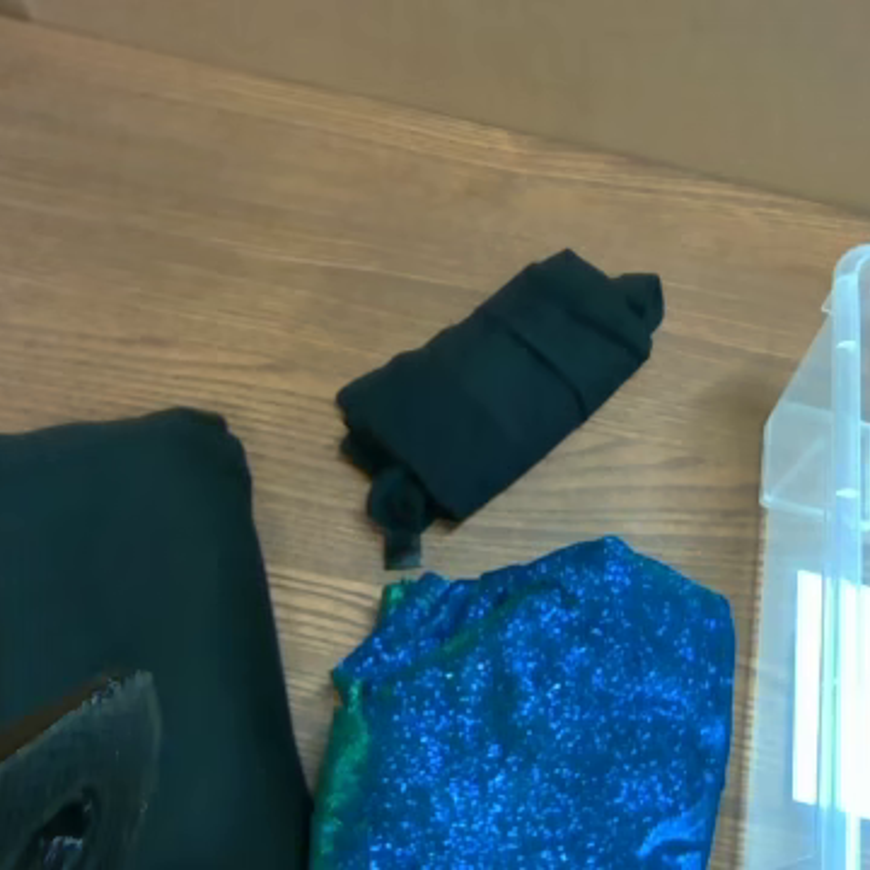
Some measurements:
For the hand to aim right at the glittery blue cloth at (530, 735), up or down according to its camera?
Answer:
Direction: down.
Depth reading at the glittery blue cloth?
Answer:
Roughly 32.2 centimeters from the viewpoint.
